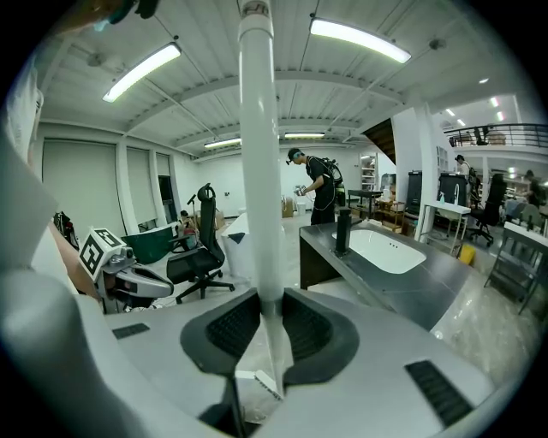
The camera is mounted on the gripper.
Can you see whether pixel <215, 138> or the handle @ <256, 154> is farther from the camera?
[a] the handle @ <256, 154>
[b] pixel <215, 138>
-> [b] pixel <215, 138>
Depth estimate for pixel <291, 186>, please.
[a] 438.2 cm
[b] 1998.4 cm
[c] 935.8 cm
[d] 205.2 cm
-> [a] 438.2 cm
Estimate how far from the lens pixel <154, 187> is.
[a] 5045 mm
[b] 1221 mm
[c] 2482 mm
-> [c] 2482 mm
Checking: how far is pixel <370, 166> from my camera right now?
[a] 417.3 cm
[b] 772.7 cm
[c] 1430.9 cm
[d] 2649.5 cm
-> [a] 417.3 cm
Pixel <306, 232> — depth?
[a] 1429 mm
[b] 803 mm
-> [b] 803 mm
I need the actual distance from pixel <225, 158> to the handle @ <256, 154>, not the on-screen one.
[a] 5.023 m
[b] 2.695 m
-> [a] 5.023 m
